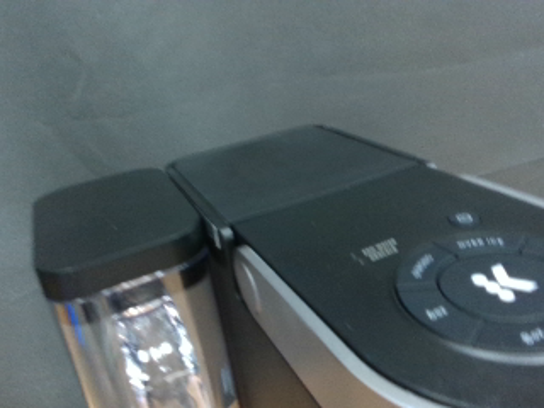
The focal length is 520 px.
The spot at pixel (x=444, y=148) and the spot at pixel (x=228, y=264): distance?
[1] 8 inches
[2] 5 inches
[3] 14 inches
3
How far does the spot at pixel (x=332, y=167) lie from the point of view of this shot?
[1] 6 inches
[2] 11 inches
2
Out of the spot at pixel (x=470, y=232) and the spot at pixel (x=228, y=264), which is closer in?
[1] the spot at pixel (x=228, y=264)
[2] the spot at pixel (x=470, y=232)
2
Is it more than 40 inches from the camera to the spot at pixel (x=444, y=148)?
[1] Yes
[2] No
2
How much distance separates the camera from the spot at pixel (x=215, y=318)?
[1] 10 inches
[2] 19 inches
1
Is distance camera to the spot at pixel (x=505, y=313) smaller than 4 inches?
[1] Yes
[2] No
2
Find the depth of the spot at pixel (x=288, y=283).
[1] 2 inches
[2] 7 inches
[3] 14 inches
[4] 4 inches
2
